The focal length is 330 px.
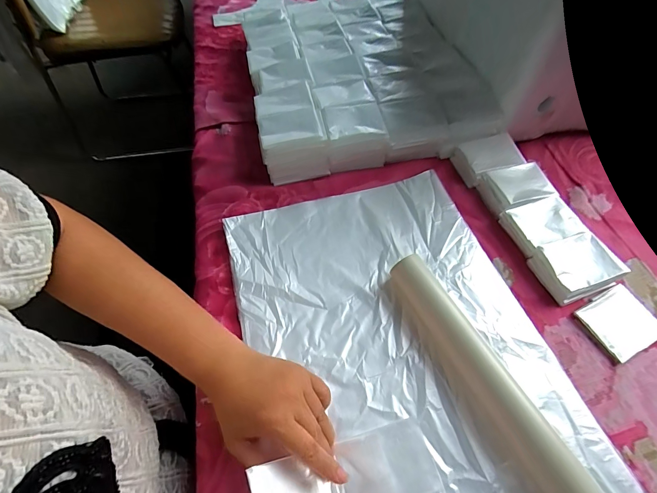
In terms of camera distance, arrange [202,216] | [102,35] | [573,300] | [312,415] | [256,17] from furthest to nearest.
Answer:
[102,35] > [256,17] > [202,216] > [573,300] > [312,415]

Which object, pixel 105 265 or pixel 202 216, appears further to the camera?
pixel 202 216

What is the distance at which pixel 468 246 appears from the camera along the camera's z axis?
1.372ft

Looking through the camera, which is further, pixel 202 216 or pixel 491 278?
pixel 202 216

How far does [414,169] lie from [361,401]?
0.333m

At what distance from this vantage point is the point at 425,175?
1.575ft

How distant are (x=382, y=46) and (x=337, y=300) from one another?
1.545 feet

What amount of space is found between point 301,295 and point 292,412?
0.469 ft

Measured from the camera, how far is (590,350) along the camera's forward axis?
35.5cm

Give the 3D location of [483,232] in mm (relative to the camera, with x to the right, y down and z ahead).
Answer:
(208, -19, 438)

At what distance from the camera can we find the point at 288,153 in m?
0.456

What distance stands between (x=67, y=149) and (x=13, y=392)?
170.2 cm

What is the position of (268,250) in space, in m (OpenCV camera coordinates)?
(-0.077, 0.005, 0.418)

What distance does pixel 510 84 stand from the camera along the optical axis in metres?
0.456

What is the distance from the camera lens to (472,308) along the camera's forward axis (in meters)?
0.374

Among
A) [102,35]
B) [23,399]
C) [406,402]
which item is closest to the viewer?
[23,399]

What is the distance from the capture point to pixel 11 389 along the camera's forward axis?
0.174 meters

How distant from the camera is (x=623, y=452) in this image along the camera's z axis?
0.305 m

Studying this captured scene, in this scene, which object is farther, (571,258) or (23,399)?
(571,258)

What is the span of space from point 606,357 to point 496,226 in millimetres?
188

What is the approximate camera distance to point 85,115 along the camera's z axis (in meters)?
1.434

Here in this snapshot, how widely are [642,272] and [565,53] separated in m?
0.291

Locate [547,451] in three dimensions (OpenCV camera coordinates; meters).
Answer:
(0.194, 0.182, 0.289)
